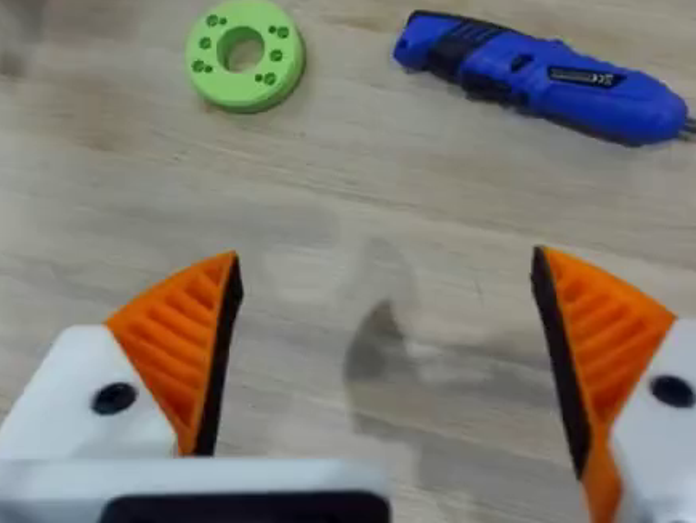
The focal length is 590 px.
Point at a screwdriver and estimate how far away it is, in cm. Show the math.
Position in the image: (518, 71)
Opposite edges: (546, 117), (569, 45)
Apparent span = √((569 − 546)² + (117 − 45)²) = 76 px
Real span ≈ 5.1 cm
Depth = focal length × real span / apparent span = 590 × 5.1 / 76 = 39.6 cm
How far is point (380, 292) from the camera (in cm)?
42.3
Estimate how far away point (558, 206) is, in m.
0.421
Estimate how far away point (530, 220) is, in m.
0.421
